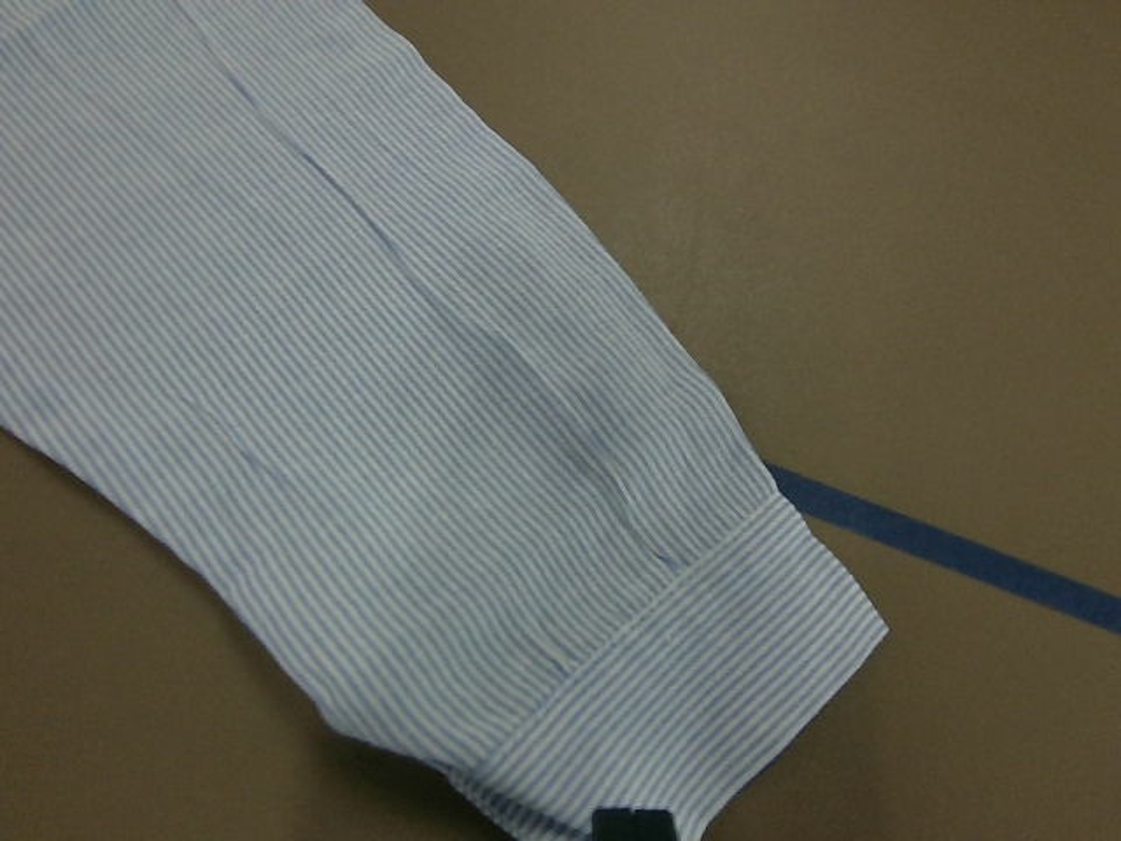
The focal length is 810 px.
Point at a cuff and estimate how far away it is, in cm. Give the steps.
Pixel: (706, 684)
Opposite edges: (614, 636), (743, 784)
Apparent span = sqrt((743 - 614)^2 + (784 - 636)^2) = 196 px
Physical span ≈ 4.2 cm
Distance = focal length * physical span / apparent span = 810 * 4.2 / 196 = 17.4 cm
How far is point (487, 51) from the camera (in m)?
0.26
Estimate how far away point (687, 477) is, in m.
0.20
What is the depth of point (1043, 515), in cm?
21.8
